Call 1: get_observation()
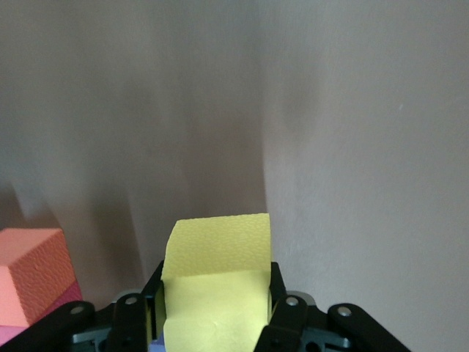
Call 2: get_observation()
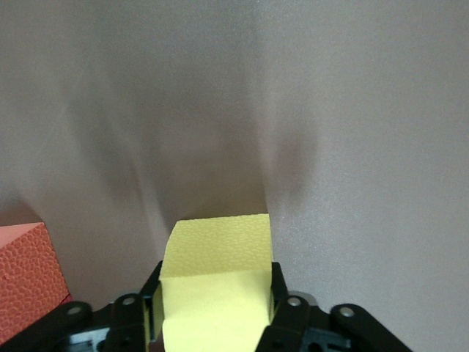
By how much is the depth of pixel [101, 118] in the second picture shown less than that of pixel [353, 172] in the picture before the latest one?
5.1 centimeters
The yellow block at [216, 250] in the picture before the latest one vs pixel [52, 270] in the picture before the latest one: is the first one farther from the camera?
No
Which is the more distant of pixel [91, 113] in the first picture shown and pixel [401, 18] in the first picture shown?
Pixel [91, 113] in the first picture shown
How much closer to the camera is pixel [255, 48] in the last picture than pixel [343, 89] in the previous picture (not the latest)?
5.1 centimeters
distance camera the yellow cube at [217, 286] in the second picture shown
~13.1 centimeters
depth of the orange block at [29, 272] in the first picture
~24.1 centimeters
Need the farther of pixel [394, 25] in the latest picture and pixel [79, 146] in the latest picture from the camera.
Pixel [79, 146] in the latest picture
